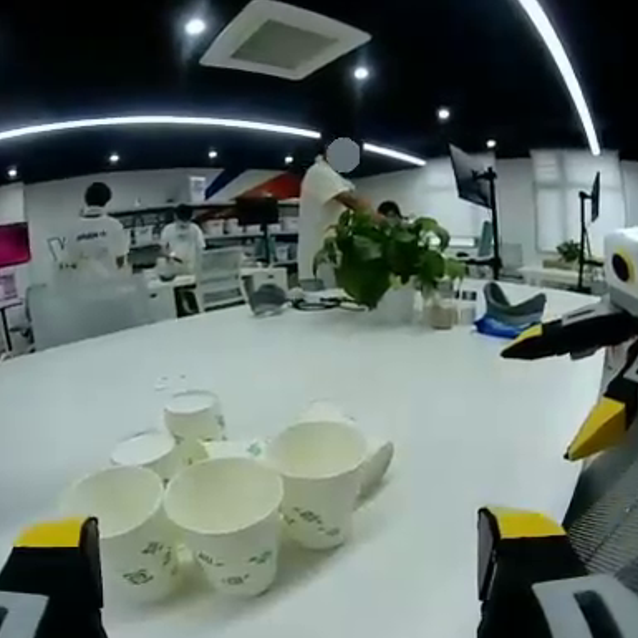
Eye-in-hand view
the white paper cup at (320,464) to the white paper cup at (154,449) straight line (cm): 12.4
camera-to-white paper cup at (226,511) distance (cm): 22.4
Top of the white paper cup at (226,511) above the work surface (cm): 8.3
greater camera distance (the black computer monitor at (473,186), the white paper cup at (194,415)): black computer monitor
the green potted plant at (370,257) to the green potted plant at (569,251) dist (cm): 396.2
